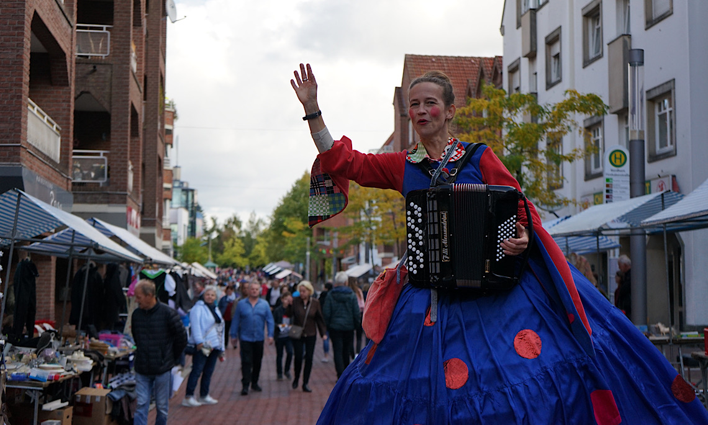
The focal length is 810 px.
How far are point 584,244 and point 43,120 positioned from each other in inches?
475

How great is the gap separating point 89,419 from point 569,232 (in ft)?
25.6

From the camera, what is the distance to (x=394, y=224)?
37250 mm

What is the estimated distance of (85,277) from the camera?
1320 centimetres

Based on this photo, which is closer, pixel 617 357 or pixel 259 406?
pixel 617 357

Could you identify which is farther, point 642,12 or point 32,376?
point 642,12

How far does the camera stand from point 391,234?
37.3m

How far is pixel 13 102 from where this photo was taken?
43.8ft

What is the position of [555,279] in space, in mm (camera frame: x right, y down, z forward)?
(890, 296, 3592)

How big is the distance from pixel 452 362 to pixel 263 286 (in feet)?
126

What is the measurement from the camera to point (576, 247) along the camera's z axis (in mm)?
18906

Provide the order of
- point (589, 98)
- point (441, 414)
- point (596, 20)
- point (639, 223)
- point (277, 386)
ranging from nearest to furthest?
1. point (441, 414)
2. point (639, 223)
3. point (277, 386)
4. point (589, 98)
5. point (596, 20)

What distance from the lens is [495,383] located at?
3299 millimetres

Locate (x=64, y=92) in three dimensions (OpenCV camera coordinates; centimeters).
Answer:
(-627, -261, 1759)

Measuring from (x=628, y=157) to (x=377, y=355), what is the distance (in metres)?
12.0

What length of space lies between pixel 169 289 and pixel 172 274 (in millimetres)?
1539

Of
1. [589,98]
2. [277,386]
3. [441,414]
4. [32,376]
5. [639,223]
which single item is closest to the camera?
[441,414]

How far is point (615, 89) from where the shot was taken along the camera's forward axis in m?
20.6

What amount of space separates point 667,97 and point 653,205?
271 inches

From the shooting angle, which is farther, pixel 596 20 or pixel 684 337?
pixel 596 20

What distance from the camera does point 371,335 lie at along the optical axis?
368 centimetres

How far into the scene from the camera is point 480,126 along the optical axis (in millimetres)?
19953

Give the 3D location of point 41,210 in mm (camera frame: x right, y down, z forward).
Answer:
(-3568, -21, 9297)
